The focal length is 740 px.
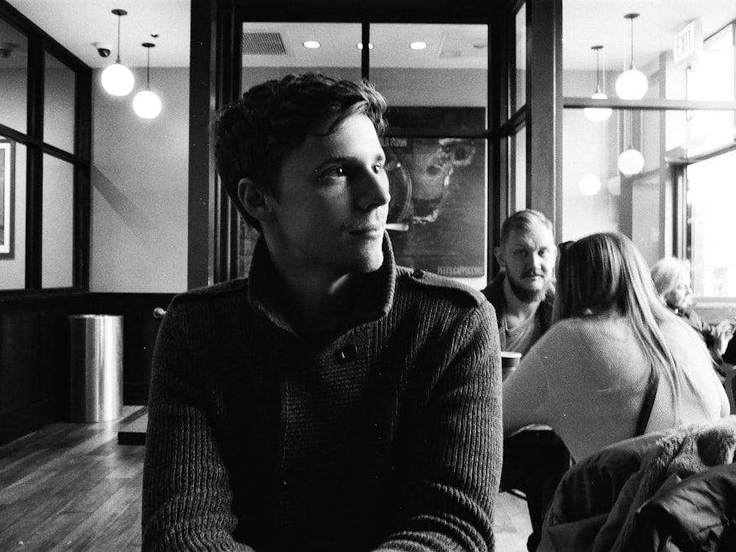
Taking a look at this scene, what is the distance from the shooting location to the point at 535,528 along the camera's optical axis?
7.83 ft

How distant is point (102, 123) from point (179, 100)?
0.77m

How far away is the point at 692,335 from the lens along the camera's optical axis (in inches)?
78.7

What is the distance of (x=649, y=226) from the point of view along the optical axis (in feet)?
16.8

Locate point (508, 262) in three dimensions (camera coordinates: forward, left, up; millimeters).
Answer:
(2963, -566, 54)

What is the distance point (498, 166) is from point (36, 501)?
3.57 metres

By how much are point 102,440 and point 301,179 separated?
494cm

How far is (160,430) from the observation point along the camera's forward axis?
3.40 feet

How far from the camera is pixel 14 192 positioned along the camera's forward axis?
19.2ft

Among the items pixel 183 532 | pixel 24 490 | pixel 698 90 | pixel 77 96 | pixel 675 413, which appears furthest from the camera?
pixel 77 96

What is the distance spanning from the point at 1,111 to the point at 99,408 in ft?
8.20

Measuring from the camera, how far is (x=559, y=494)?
4.03ft

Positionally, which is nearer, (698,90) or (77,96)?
(698,90)

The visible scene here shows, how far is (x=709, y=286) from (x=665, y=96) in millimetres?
1382

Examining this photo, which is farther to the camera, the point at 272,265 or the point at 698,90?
the point at 698,90

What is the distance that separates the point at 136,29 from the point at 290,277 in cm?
561

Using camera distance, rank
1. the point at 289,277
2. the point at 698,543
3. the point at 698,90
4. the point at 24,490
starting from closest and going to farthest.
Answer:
the point at 698,543 < the point at 289,277 < the point at 24,490 < the point at 698,90

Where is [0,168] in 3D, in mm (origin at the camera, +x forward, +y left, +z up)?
(5625, 2799, 818)

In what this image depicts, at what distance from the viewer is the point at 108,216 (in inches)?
280

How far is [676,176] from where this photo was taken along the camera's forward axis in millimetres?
5255

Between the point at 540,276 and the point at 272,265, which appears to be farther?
the point at 540,276

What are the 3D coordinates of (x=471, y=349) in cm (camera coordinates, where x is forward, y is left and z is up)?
(105, -15, -10)

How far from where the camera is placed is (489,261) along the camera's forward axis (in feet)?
17.4
